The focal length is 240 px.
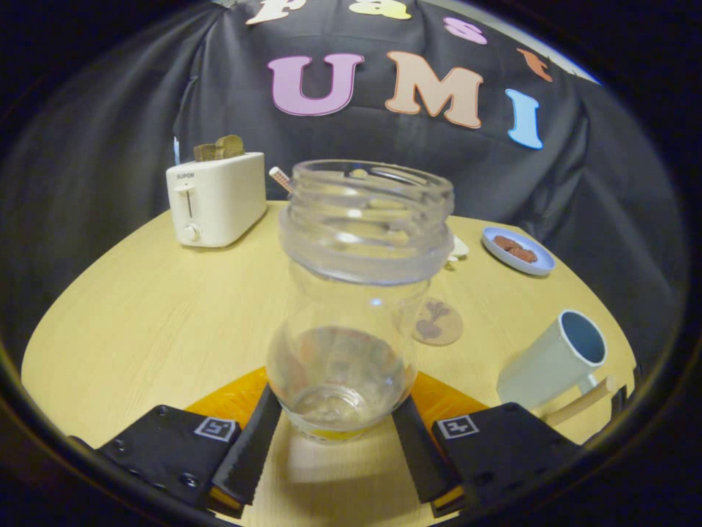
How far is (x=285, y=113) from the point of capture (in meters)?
0.60

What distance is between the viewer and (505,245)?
18.79 inches

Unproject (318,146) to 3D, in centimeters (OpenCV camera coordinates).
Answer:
(-9.8, -42.7, 67.0)

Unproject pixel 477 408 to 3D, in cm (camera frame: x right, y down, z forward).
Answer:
(5.8, 7.4, 7.8)

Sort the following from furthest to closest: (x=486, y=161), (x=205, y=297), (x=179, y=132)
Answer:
(x=486, y=161), (x=179, y=132), (x=205, y=297)

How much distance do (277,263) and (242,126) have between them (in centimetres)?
62.6

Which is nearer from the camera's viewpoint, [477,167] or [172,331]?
[172,331]

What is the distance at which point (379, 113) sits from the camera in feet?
2.01

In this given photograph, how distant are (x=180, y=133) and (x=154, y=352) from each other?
812mm

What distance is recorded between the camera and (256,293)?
0.27 metres

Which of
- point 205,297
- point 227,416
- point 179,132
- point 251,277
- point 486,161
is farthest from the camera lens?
point 486,161

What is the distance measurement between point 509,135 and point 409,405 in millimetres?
1003

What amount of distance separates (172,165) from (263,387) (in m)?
0.86

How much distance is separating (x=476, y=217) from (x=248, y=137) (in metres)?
0.85

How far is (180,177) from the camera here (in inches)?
10.54

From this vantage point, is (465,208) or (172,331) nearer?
(172,331)

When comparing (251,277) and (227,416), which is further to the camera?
(251,277)

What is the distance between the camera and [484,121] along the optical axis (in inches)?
23.72

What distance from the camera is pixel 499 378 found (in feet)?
0.62

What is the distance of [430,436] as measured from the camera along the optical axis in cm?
6.3

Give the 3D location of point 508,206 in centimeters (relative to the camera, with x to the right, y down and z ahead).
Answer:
(61.3, -25.8, 76.3)

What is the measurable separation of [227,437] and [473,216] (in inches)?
36.48

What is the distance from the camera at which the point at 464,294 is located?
32.2 cm
